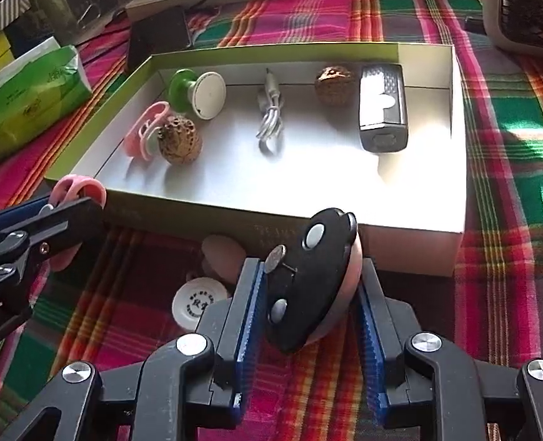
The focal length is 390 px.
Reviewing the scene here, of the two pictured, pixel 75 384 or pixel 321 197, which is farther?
pixel 321 197

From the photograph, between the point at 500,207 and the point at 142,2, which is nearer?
the point at 500,207

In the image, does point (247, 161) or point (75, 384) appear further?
point (247, 161)

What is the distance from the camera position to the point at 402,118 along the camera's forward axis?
19.6 centimetres

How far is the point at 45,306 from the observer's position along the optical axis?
0.206 meters

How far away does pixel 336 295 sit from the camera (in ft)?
0.320

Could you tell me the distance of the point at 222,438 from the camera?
0.465 ft

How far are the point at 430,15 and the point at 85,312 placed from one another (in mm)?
378

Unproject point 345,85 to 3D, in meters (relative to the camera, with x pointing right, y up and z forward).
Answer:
(0.046, 0.085, 0.229)

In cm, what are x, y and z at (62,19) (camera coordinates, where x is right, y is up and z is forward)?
(-35.0, 31.0, 49.5)

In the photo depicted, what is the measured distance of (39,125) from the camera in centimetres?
32.6

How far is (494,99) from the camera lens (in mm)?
220

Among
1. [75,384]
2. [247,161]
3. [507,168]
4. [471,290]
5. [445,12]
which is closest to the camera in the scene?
[75,384]

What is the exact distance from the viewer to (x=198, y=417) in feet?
0.237

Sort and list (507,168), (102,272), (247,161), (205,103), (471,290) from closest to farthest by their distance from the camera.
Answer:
(471,290) < (507,168) < (102,272) < (247,161) < (205,103)

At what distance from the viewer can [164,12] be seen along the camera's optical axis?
43.9 centimetres

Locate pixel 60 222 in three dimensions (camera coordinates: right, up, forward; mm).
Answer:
(-91, -3, 148)

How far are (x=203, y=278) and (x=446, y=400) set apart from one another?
4.96 inches

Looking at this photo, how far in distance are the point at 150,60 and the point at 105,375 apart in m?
0.281

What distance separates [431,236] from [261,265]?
67mm

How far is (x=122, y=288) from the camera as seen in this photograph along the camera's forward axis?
20.1 centimetres

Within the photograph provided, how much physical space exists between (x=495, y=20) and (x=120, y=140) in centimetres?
30.9

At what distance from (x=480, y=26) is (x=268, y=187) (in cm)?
24.4
